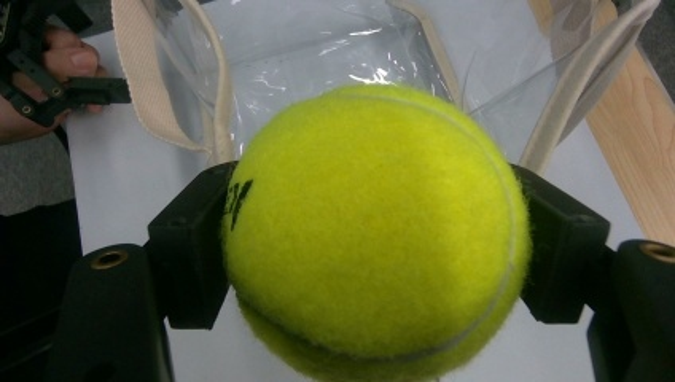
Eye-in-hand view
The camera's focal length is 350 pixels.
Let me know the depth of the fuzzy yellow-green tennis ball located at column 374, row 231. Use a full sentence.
The camera sees the fuzzy yellow-green tennis ball located at column 374, row 231 at a depth of 2.5 in.
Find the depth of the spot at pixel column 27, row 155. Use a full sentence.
Along the camera's viewing axis, the spot at pixel column 27, row 155 is 45.4 in out.
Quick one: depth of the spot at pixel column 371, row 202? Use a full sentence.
Looking through the camera, the spot at pixel column 371, row 202 is about 2.6 in away.
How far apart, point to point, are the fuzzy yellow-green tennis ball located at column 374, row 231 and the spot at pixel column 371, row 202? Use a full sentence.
Going straight from the fuzzy yellow-green tennis ball located at column 374, row 231 to the spot at pixel column 371, row 202 covers 0.2 in.
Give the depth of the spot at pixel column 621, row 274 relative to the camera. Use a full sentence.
Relative to the camera, the spot at pixel column 621, row 274 sits at a depth of 2.5 in.
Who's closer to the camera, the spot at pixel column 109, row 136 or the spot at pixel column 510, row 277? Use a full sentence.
Of the spot at pixel column 109, row 136 and the spot at pixel column 510, row 277, the shallower in depth is the spot at pixel column 510, row 277.
